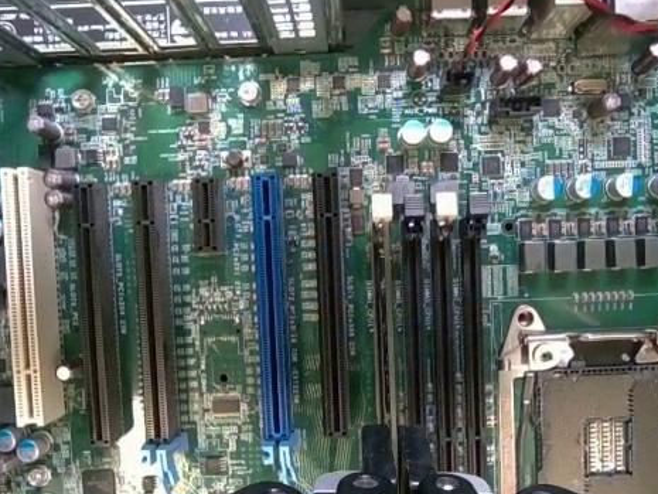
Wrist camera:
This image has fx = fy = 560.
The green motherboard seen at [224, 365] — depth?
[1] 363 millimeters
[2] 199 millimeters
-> 2
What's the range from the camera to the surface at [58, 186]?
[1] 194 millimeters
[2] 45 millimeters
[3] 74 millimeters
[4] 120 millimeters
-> 1
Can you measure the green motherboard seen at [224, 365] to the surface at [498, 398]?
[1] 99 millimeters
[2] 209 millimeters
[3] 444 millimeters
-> 1
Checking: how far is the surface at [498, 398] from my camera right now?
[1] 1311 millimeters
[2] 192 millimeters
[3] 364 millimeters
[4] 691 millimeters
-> 2
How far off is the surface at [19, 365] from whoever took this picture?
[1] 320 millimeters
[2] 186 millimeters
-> 2
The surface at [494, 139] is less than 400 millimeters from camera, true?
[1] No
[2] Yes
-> 2
